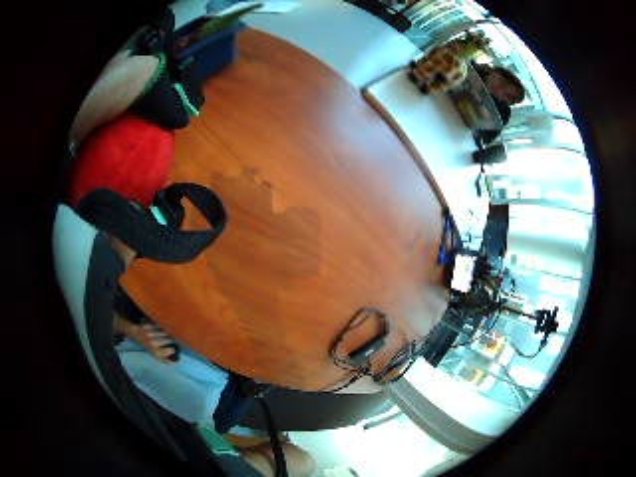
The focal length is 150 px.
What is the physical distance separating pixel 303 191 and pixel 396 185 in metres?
0.193

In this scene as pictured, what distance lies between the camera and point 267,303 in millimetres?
207

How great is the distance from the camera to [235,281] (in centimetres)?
19.0

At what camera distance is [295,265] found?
0.219m

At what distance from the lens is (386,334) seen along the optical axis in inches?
11.18

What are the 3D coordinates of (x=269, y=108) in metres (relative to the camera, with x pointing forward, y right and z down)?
(0.186, -0.084, -0.192)

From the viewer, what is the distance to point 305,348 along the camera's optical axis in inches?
9.12

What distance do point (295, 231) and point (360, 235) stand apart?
11.3cm

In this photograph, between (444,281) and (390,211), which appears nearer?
(390,211)

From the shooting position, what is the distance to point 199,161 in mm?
160

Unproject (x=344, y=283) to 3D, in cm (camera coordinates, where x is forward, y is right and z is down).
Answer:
(25.0, 3.8, 9.3)

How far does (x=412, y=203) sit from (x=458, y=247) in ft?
0.958

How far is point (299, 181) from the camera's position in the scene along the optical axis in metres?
0.214

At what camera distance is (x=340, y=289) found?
0.248 m

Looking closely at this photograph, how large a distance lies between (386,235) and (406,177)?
0.140 meters

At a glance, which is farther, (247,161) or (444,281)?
(444,281)

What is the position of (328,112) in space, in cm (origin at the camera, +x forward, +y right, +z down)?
(22.1, 1.1, -20.7)

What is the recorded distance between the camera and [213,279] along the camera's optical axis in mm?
179

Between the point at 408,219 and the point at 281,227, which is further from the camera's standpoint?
the point at 408,219

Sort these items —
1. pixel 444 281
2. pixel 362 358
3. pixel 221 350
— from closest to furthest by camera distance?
pixel 221 350, pixel 362 358, pixel 444 281

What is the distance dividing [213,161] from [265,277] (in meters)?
0.182

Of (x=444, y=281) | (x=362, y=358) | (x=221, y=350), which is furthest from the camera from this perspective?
(x=444, y=281)

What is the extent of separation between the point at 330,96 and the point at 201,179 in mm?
262
